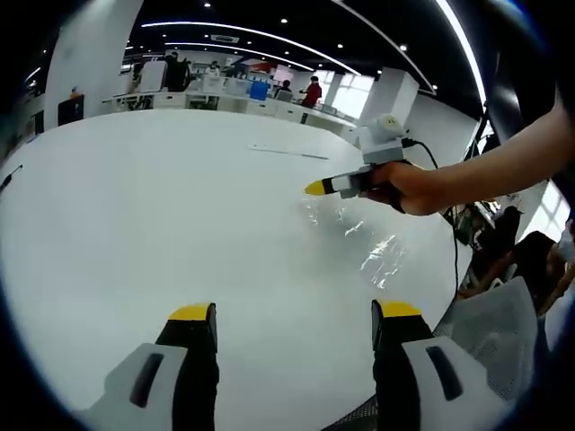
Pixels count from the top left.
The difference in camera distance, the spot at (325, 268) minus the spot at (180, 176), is -6.4 cm.
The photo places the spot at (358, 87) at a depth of 462.4 cm.
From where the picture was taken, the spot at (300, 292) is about 21.0 cm away.
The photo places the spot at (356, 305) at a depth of 21.3 cm.
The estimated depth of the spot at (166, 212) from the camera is 23.6 cm.
